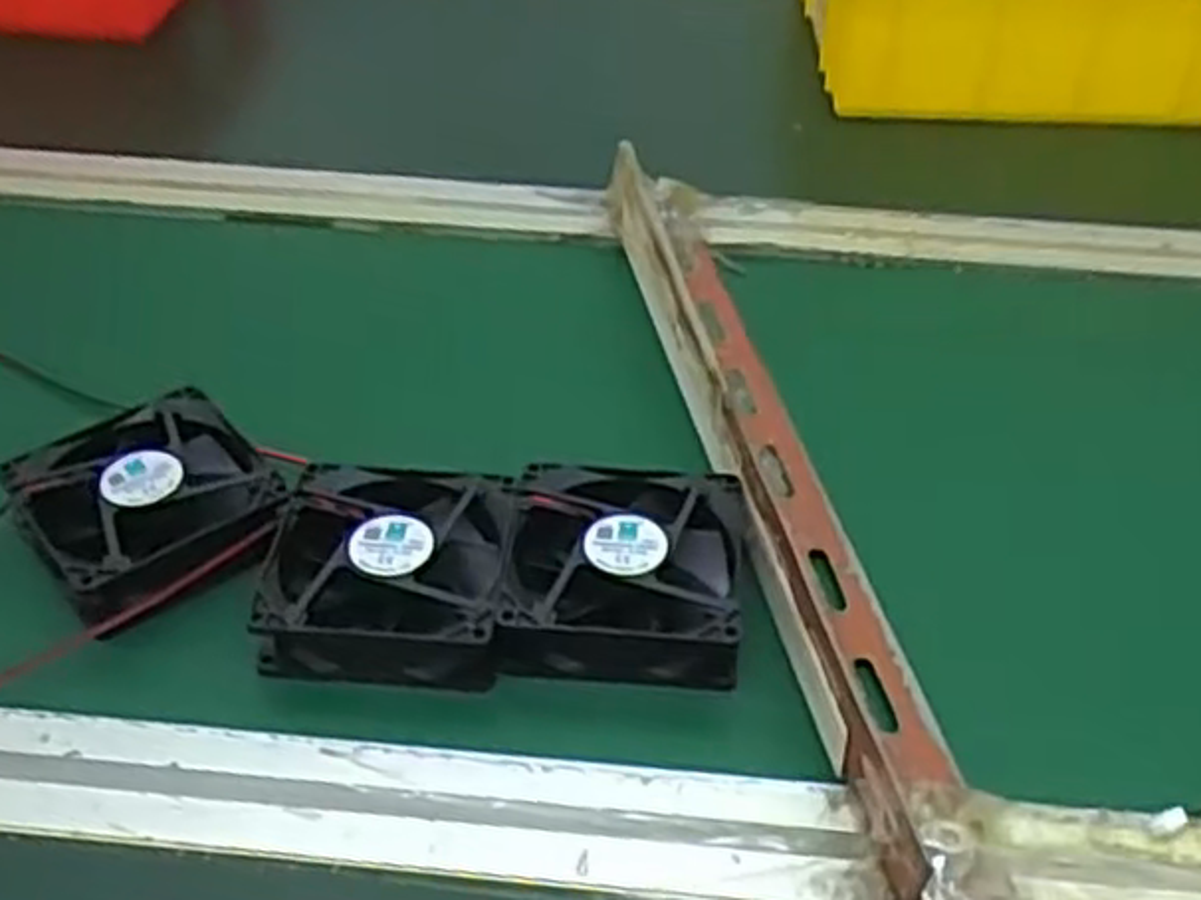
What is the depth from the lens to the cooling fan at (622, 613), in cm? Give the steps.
Opposite edges: (505, 576), (740, 576)
Real size parallel to the image plane ≈ 8.2 cm
Size in the image = 740 − 505 = 235 px
Focal length ≈ 1280 px
Depth = focal length × real size ÷ size in the image = 1280 × 8.2 ÷ 235 = 44.7 cm
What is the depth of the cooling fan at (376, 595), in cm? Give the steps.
Opposite edges: (258, 578), (502, 576)
Real size parallel to the image plane ≈ 8.4 cm
Size in the image = √((502 − 258)² + (578 − 576)²) = 244 px
Depth = focal length × real size ÷ size in the image = 1280 × 8.4 ÷ 244 = 44.1 cm
